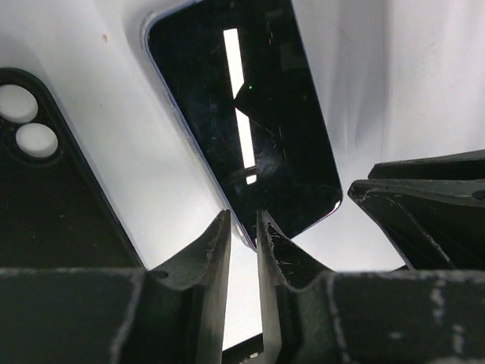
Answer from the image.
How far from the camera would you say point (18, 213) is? 148 millimetres.
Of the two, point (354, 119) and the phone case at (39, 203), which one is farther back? Point (354, 119).
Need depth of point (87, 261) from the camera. 167 millimetres.
